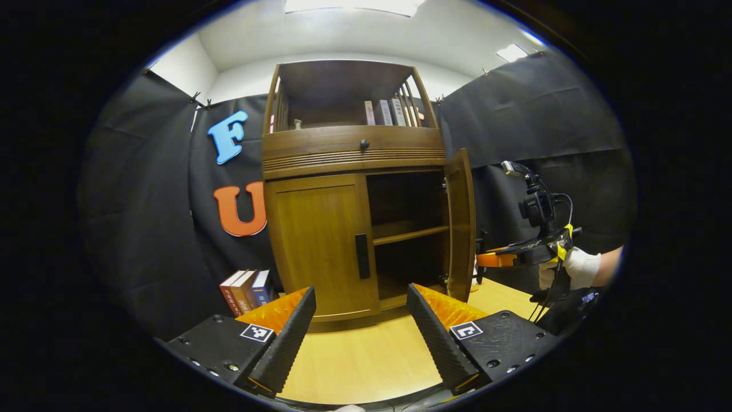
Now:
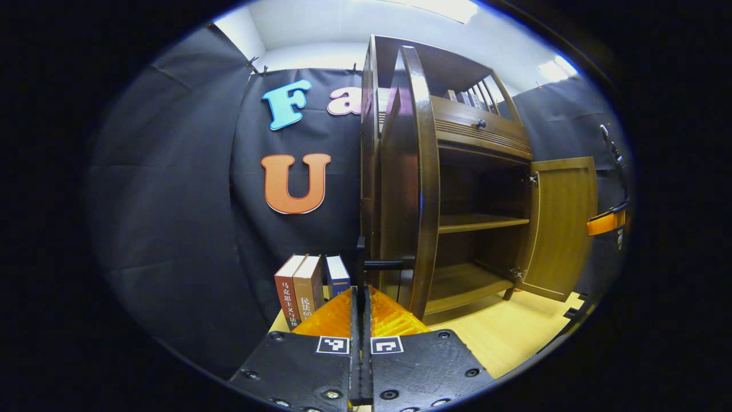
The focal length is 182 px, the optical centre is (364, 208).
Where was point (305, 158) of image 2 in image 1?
[248, 187]
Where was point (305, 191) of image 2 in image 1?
[251, 216]
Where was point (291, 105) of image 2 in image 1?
[232, 138]
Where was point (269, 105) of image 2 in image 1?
[214, 140]
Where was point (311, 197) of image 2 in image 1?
[256, 220]
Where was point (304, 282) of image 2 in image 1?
[237, 289]
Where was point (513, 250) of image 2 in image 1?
[442, 257]
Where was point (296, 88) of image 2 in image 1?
[234, 121]
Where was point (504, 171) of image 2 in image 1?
[423, 179]
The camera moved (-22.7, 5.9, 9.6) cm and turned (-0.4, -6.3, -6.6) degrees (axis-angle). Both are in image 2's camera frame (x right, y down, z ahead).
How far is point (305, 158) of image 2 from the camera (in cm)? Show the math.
In image 1: (248, 187)
Lens distortion: too large to triangulate
Estimated depth ≈ 74.6 cm
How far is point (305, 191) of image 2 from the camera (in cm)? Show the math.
In image 1: (251, 216)
Lens distortion: too large to triangulate
Estimated depth ≈ 75.9 cm
